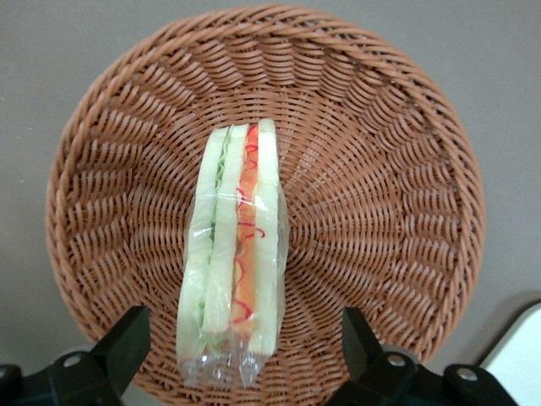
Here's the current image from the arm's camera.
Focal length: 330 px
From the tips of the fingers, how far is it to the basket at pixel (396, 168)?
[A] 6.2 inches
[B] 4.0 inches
[A]
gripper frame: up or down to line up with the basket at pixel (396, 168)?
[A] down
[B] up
[B]
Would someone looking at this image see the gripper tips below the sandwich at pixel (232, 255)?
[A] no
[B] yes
[B]
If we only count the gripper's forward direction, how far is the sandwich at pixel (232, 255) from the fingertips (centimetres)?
0.9 centimetres.
